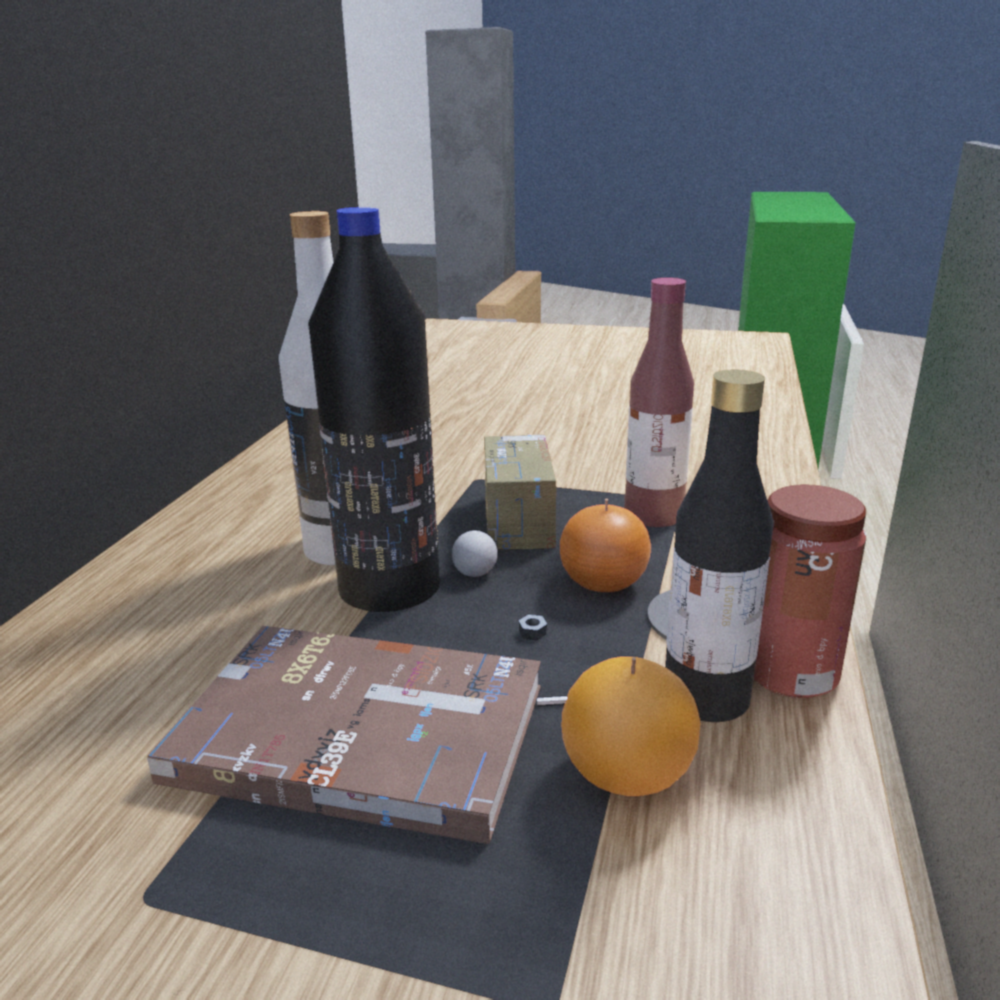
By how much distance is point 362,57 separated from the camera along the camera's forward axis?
167.02 inches

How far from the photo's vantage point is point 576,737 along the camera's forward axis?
496 millimetres

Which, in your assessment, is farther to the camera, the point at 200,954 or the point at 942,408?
the point at 942,408

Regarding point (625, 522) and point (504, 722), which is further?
point (625, 522)

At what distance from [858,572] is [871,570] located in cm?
151.6

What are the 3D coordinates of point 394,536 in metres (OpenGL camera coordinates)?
(-0.084, -0.029, -0.681)

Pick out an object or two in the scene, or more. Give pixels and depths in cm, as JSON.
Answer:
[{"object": "jar", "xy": [809, 589], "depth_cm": 55.6}, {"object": "book", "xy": [357, 731], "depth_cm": 54.2}]

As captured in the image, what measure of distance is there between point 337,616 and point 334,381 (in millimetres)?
197

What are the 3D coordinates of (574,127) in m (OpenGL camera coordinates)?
(0.397, 1.987, -4.588)

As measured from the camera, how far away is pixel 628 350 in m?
1.43

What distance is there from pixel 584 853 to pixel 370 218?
439 millimetres

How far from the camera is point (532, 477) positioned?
0.78 m

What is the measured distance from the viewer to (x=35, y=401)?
0.88m

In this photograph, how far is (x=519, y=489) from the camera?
776 mm

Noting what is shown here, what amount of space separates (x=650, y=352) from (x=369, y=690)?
40.3cm

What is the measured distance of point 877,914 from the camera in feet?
1.44

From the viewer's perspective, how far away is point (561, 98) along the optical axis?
180.42 inches

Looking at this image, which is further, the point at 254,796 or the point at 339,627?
the point at 339,627
